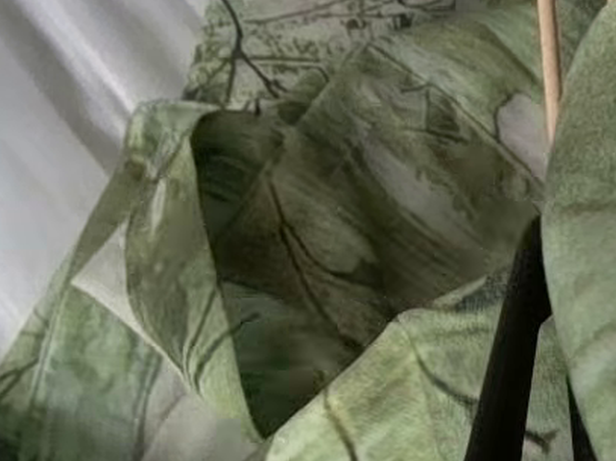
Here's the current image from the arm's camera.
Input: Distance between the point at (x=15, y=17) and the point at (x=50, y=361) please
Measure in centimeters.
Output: 13.0
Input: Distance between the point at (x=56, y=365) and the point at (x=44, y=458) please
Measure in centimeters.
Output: 2.6
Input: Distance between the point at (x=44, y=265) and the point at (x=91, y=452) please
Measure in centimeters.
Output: 6.4
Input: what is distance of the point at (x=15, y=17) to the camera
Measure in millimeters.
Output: 362
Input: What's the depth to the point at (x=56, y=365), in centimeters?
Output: 29.3
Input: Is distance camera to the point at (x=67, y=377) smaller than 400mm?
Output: Yep.
